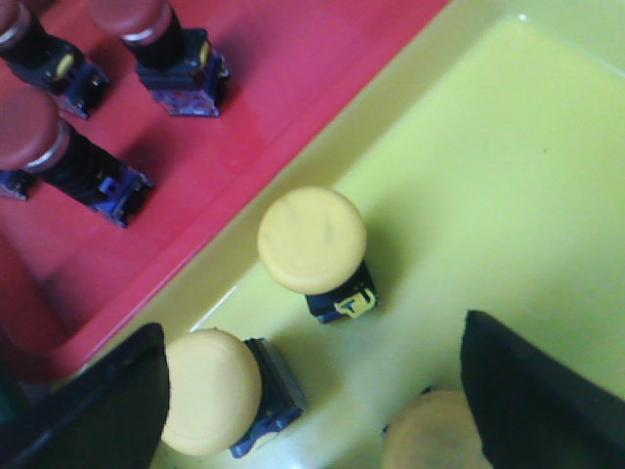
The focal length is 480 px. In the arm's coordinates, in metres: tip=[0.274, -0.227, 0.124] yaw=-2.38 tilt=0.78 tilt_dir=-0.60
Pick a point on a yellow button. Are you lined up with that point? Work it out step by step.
Yellow button: pixel (311, 232)
Where the gripper would land, going straight down: (374, 389)
Offset right in the picture ≈ -0.010 m
Offset up in the picture ≈ 0.046 m
Picture right, in the arm's axes = (cos(yaw), sin(yaw)) = (cos(-2.38), sin(-2.38)) = (-0.724, -0.690)
Picture up, in the arm's axes = (-sin(yaw), cos(yaw)) = (0.690, -0.724)
Move = offset right × picture right + offset up × picture up = -0.010 × (-0.724, -0.690) + 0.046 × (0.690, -0.724) = (0.039, -0.026) m
Goal = tip + move = (0.274, -0.227) + (0.039, -0.026) = (0.313, -0.253) m
Distance to move = √(0.039² + (-0.026)²) = 0.047 m
Lined up (within 0.02 m)? 0.047 ≥ 0.02, so no
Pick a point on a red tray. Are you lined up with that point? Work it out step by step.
Red tray: pixel (300, 58)
Where the gripper would land, going straight down: (374, 389)
Offset right in the picture ≈ -0.028 m
Offset up in the picture ≈ 0.185 m
Picture right, in the arm's axes = (cos(yaw), sin(yaw)) = (cos(-2.38), sin(-2.38)) = (-0.724, -0.690)
Picture up, in the arm's axes = (-sin(yaw), cos(yaw)) = (0.690, -0.724)
Move = offset right × picture right + offset up × picture up = -0.028 × (-0.724, -0.690) + 0.185 × (0.690, -0.724) = (0.148, -0.115) m
Goal = tip + move = (0.274, -0.227) + (0.148, -0.115) = (0.422, -0.342) m
Distance to move = √(0.148² + (-0.115)²) = 0.187 m
Lined up (within 0.02 m)? 0.187 ≥ 0.02, so no
